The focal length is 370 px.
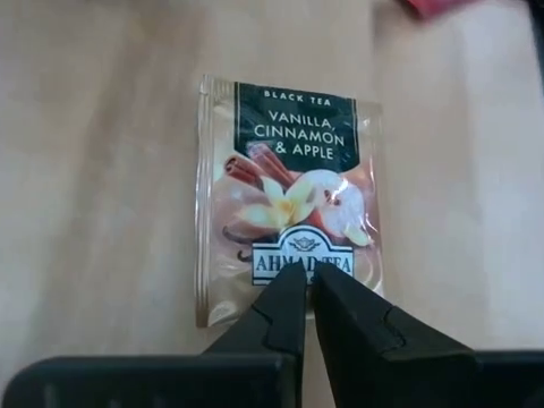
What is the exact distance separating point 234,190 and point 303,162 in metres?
0.024

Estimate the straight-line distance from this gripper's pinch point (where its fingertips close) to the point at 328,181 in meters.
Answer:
0.030

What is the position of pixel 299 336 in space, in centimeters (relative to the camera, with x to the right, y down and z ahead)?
(0.5, 2.3, 6.4)

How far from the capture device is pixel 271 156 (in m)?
0.119

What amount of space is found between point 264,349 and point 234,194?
0.202 feet

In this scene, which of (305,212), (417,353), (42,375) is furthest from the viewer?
(305,212)

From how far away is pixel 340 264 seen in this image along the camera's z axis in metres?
0.112

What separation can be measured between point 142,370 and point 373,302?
0.178ft

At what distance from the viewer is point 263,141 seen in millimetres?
120

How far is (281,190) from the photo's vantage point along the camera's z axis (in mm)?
115

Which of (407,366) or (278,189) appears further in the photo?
(278,189)

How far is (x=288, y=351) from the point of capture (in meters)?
0.059

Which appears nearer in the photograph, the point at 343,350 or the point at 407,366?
the point at 407,366

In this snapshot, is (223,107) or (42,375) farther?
(223,107)

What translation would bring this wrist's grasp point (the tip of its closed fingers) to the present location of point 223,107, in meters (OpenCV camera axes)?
(-0.025, -0.052, 0.011)

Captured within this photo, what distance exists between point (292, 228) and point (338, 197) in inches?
0.71

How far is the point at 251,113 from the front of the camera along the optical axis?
0.122 metres

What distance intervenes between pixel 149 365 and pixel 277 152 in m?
0.091

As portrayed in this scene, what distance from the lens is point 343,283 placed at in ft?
0.289

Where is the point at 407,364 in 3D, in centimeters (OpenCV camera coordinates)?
(1.9, 2.2, 5.0)

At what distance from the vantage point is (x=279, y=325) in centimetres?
6.7

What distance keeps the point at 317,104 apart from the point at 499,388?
0.105 m

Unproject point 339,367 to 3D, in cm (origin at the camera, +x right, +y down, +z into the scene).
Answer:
(1.5, 3.6, 7.9)

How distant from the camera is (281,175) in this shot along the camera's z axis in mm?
117

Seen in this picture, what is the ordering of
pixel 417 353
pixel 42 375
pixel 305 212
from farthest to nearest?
pixel 305 212 → pixel 417 353 → pixel 42 375
